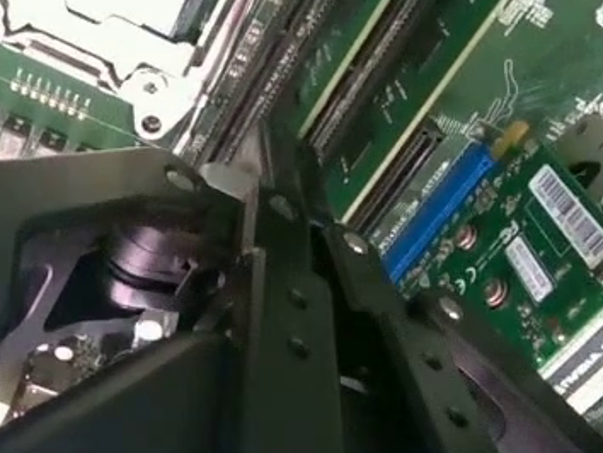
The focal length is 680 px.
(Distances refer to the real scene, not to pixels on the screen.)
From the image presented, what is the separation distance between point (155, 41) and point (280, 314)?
100 millimetres

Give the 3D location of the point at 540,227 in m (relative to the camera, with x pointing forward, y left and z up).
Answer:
(0.164, -0.055, 0.000)

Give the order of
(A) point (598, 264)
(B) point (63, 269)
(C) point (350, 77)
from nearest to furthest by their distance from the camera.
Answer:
(B) point (63, 269), (A) point (598, 264), (C) point (350, 77)

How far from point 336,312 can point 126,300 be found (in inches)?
1.38

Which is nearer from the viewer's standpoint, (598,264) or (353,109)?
(598,264)

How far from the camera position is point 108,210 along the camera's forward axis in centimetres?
10.0

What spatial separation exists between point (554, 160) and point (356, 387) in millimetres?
94

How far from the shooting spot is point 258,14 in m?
0.17

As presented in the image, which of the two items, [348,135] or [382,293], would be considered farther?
[348,135]

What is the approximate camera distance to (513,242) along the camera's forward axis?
0.17 m

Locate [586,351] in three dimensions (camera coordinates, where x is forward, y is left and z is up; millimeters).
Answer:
(149, -59, -26)

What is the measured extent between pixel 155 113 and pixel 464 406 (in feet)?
0.40

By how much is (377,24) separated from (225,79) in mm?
42

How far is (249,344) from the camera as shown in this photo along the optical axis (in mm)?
84

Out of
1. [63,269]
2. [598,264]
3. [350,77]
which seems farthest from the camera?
[350,77]

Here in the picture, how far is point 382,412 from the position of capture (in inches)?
3.79

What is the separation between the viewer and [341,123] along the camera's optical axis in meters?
0.19

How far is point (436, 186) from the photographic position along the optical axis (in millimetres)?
205

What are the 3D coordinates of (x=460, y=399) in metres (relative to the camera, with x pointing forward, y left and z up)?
(0.095, -0.021, -0.023)

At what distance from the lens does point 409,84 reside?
16.9cm

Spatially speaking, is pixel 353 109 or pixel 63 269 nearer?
pixel 63 269

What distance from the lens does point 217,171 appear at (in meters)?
0.14

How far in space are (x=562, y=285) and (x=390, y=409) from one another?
73 millimetres
